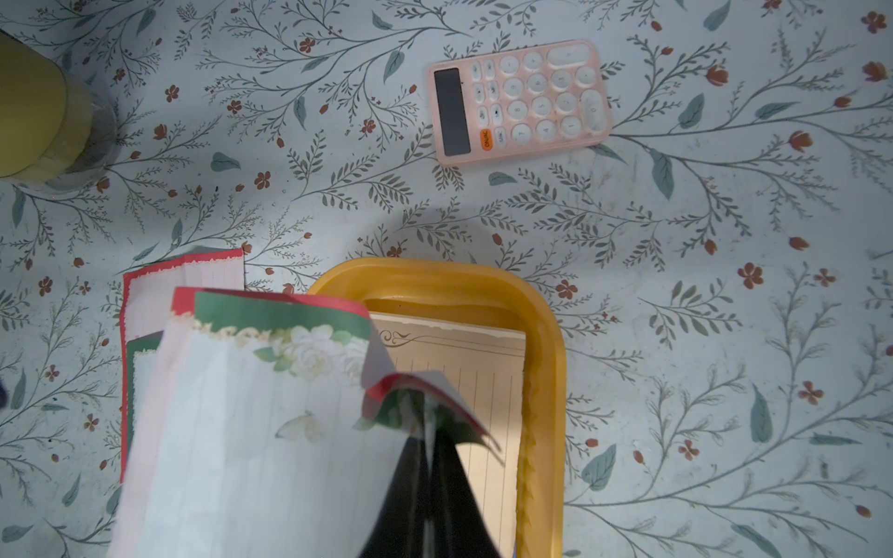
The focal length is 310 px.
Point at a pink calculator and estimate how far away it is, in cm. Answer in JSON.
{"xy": [522, 101], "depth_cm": 25.7}
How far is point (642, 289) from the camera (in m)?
0.24
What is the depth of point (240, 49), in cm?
31.5
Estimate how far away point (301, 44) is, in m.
0.31
